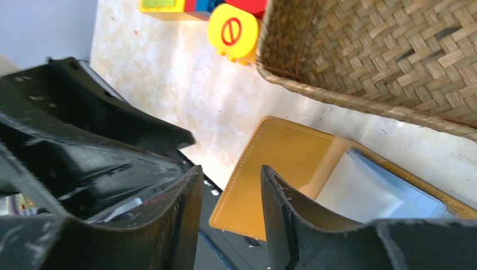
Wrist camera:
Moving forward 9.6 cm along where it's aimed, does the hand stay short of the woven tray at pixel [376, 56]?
No
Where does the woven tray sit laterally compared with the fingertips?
10.0 cm to the right
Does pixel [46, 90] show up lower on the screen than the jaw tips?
No
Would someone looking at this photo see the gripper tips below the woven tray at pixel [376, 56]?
Yes
